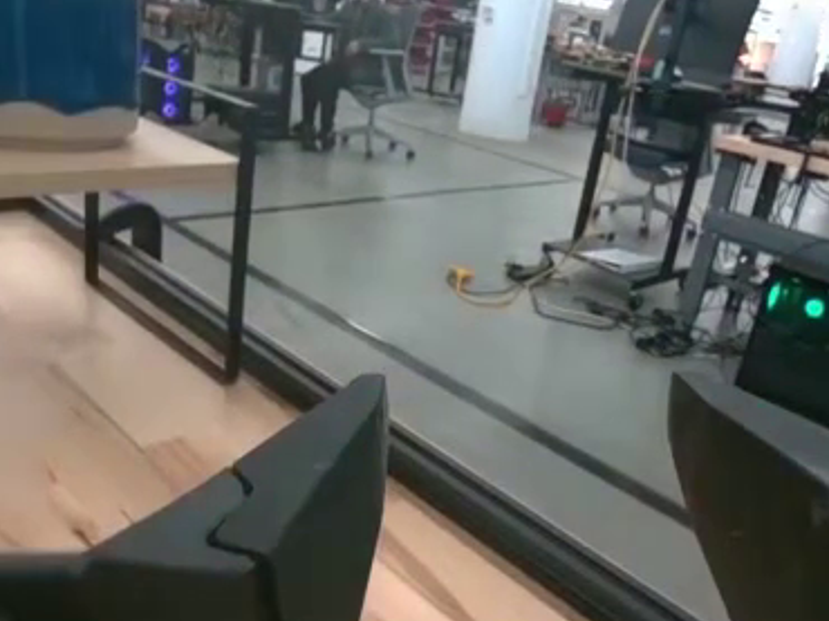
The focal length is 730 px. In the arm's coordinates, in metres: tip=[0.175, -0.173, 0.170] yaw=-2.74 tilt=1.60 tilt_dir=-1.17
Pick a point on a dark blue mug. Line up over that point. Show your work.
Dark blue mug: at (32, 30)
Going straight down, the gripper lands: below the picture
Offset right in the picture ≈ -0.226 m
Offset up in the picture ≈ 0.276 m
Picture right, in the arm's axes = (cos(yaw), sin(yaw)) = (cos(-2.74), sin(-2.74)) = (-0.920, -0.391)
Picture up, in the arm's axes = (-sin(yaw), cos(yaw)) = (0.391, -0.920)
Move = offset right × picture right + offset up × picture up = -0.226 × (-0.920, -0.391) + 0.276 × (0.391, -0.920) = (0.316, -0.166) m
New position = tip + move = (0.175, -0.173) + (0.316, -0.166) = (0.491, -0.339) m
Distance to move = √(0.316² + (-0.166)²) = 0.357 m
Already lined up (within 0.02 m)? 0.357 ≥ 0.02, so no
